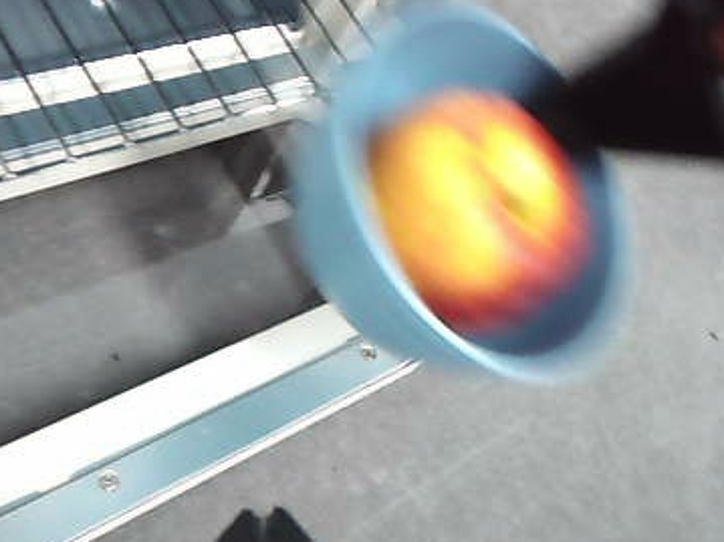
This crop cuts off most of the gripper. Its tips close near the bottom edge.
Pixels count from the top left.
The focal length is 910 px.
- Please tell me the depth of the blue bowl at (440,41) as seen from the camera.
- That's 301 mm.
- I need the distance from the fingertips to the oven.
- Approximately 281 mm.
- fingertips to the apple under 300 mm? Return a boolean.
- True
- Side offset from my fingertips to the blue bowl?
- Maybe 56 mm to the right.
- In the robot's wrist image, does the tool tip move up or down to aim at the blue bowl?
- In the picture, up.
